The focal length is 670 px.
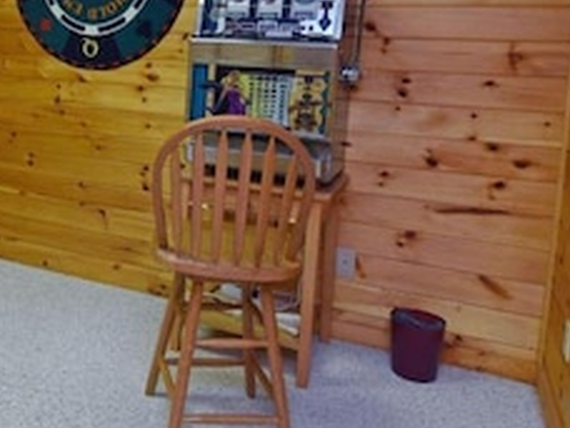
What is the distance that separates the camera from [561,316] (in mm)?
2687

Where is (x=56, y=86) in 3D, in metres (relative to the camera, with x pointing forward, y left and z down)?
(3.30, 1.17, -0.65)

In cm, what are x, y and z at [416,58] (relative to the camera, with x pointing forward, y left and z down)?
(287, -48, -63)

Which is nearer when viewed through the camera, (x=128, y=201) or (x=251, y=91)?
(x=251, y=91)

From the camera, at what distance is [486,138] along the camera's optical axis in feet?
9.46

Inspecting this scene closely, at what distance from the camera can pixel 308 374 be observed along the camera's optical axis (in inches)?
108

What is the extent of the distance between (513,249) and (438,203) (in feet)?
0.95

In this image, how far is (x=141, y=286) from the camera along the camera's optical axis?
341 centimetres

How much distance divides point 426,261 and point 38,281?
5.90 feet

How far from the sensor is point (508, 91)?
282 cm

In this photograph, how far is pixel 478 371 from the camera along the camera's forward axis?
3036mm

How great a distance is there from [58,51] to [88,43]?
7.3 inches

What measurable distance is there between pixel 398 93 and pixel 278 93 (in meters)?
0.55

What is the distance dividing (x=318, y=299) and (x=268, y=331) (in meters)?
0.85

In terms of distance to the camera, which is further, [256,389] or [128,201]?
[128,201]

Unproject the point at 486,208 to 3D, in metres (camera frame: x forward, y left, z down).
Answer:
(2.94, -0.71, -0.05)

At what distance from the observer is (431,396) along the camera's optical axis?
9.16 ft

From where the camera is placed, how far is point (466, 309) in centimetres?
302

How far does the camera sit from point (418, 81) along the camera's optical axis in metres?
2.88

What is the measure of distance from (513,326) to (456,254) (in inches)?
12.4
